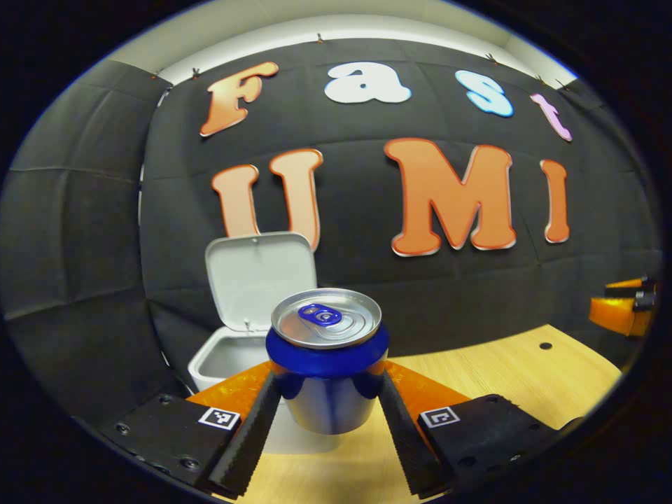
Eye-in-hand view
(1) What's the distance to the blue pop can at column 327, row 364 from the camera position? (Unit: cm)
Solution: 8.9 cm
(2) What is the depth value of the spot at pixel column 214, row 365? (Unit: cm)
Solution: 29.2 cm
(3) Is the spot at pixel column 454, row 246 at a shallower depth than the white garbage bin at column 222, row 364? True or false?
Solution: False
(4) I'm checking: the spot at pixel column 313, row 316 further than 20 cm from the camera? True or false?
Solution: False
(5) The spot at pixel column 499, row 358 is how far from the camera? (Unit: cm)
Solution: 50.2 cm
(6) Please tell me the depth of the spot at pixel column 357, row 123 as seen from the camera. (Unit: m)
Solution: 0.502 m
